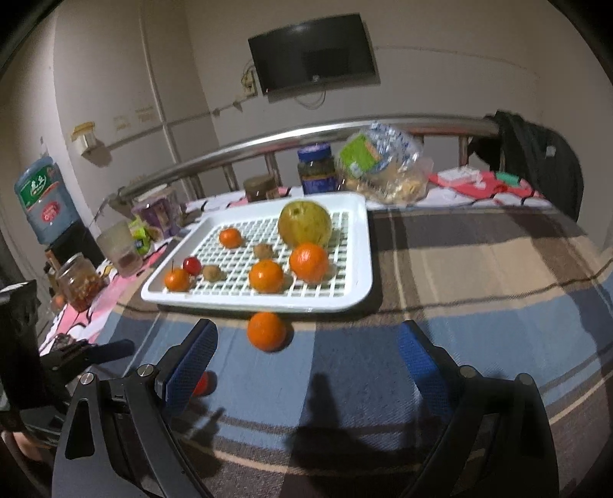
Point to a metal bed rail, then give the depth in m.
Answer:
(268, 141), 0.581 m

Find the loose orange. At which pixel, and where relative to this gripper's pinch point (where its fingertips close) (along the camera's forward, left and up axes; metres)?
(266,331), offset (0.075, 0.036, -0.032)

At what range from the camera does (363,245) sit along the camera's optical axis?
0.880ft

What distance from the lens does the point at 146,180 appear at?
72.3cm

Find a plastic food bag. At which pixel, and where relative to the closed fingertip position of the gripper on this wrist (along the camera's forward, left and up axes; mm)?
(383, 164), offset (252, -139, 198)

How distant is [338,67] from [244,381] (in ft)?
5.293

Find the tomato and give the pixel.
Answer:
(203, 383)

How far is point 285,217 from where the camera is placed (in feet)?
0.944

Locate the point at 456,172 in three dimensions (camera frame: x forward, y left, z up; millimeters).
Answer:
(436, -350, 192)

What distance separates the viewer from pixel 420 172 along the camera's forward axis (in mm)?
392

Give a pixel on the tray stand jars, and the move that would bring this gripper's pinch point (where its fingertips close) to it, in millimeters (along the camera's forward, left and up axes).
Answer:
(316,168), offset (268, -20, 190)

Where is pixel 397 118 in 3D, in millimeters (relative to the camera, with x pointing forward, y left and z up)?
(485, -233, 343)

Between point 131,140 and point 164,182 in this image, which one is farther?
point 131,140

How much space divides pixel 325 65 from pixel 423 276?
149.9 centimetres

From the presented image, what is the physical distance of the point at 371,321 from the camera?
8.69 inches

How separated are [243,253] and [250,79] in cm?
156.9

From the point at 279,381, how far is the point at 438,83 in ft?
5.818

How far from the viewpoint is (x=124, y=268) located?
403mm

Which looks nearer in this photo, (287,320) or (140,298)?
(287,320)

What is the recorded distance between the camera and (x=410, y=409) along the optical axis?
0.461 feet

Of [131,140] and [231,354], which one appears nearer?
[231,354]

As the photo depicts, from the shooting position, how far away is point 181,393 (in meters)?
0.070

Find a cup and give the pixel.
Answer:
(118, 245)
